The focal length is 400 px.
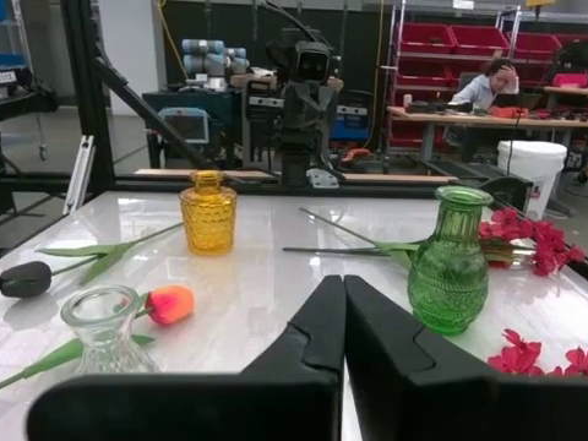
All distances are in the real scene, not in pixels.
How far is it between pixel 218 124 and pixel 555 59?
3.666 metres

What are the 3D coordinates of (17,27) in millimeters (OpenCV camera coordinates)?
(-2652, -1854, 3848)

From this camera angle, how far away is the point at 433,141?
10.651 ft

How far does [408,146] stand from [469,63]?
1076 millimetres

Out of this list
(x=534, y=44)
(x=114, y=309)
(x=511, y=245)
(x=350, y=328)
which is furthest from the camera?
(x=534, y=44)

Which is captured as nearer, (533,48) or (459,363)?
(459,363)

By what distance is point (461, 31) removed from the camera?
4000 mm

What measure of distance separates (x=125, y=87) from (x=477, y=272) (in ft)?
2.061

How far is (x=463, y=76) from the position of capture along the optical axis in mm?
3856

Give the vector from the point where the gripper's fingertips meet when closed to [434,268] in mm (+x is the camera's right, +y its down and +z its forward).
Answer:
(112, 24, 240)

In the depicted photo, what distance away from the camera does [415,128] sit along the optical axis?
12.881 feet

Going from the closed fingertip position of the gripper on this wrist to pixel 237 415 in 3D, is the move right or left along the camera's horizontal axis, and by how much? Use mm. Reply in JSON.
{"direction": "left", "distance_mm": 19}

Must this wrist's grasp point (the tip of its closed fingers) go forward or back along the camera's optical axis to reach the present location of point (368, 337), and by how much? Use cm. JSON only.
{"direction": "back", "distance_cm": 3.3}

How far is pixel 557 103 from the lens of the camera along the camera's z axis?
3677 mm

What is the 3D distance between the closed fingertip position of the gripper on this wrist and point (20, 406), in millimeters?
291

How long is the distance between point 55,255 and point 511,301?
0.517 metres

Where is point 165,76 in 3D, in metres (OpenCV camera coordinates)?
(-1.504, -1.696, 4.687)

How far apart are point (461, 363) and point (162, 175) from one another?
31.74 inches

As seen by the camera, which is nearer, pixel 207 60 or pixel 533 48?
pixel 207 60

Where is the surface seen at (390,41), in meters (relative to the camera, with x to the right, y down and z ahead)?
(1.025, -1.908, 4.151)

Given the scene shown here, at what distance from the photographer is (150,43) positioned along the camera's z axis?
467.1 cm

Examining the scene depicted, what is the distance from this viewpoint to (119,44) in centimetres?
467.8

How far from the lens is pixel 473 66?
4.012 m

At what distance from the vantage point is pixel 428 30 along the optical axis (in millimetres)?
3992

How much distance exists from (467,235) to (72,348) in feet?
1.126

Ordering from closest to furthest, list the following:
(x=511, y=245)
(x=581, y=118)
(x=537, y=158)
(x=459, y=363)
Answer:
(x=459, y=363), (x=511, y=245), (x=537, y=158), (x=581, y=118)

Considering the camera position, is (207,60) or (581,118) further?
(581,118)
